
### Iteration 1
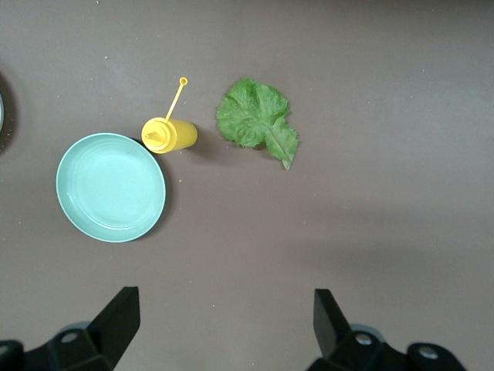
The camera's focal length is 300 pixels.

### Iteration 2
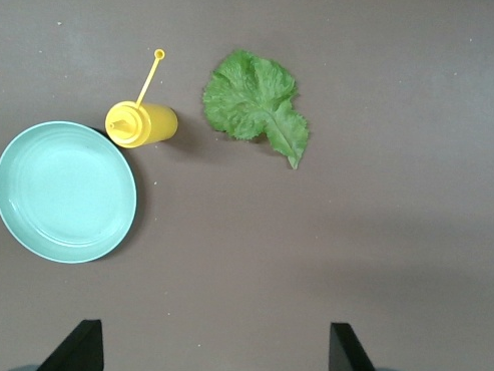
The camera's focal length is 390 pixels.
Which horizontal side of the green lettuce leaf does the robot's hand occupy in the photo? left
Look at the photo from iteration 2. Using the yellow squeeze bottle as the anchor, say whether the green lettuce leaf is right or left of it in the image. right
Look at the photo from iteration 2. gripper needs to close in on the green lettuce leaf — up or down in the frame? up
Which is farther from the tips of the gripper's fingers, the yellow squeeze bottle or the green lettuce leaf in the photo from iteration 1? green lettuce leaf
